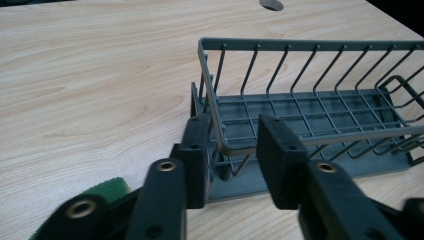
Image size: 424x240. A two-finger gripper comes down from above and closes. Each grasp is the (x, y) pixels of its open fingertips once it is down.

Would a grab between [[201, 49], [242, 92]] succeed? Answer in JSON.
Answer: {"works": true}

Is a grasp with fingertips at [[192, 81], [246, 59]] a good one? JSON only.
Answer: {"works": false, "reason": "finger_hits_object"}

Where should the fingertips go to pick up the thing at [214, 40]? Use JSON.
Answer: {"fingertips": [[236, 58], [254, 81]]}

